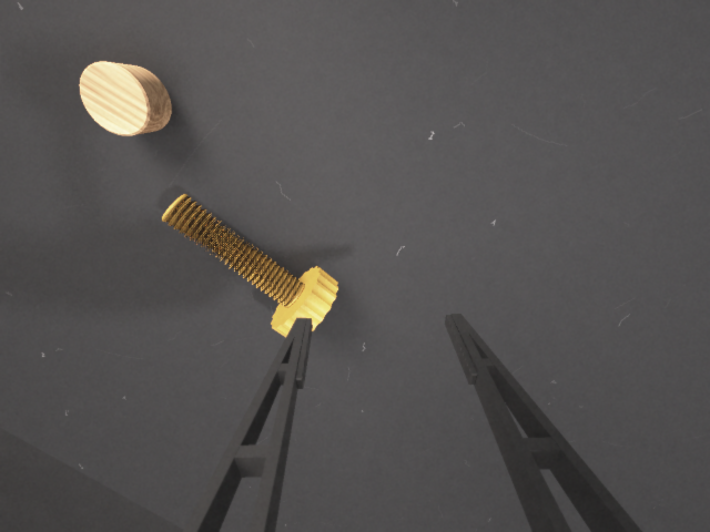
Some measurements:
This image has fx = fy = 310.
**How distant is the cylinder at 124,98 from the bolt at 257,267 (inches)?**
4.0 in

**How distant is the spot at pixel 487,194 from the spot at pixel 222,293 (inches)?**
7.5 in

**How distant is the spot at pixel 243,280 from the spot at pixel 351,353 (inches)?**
4.0 in

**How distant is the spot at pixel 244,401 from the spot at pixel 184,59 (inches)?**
10.2 in

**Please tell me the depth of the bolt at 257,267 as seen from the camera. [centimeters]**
18.2 cm

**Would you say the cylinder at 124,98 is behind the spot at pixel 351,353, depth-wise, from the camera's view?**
no

